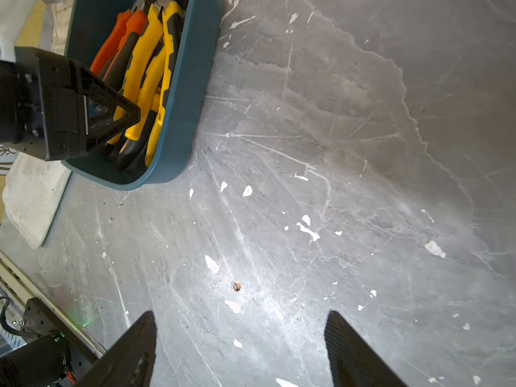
> Let me know the depth of the dark teal storage box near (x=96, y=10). Answer in inches. A rough figure will do.
I'd say 10 inches.
> Would lining up on the dark teal storage box mean heading right? True or false?
False
> The dark teal storage box relative to the end effector axis, up/down, as seen from the wrist camera in inches? A rough figure will do.
I'd say 6 inches up.
